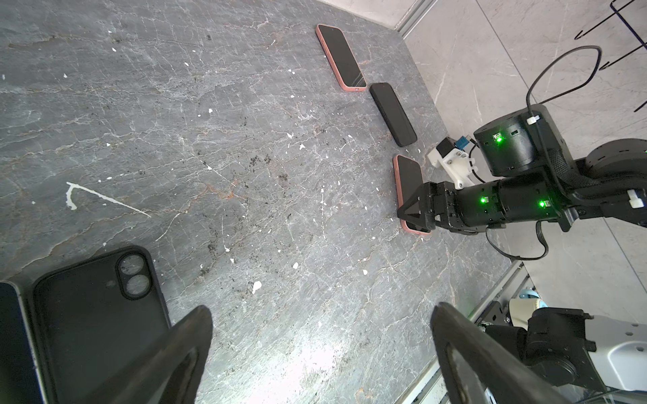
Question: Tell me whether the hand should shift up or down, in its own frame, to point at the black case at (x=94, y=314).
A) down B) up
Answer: A)

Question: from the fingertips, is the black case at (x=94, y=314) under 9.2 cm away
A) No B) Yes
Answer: A)

